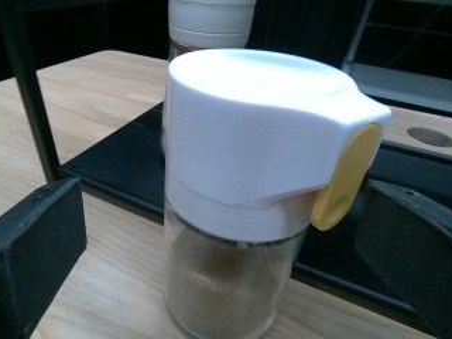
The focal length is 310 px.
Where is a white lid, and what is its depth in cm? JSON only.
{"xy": [267, 110], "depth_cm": 7.5}
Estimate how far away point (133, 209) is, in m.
0.23
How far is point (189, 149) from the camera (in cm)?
9.2
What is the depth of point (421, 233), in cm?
7.3
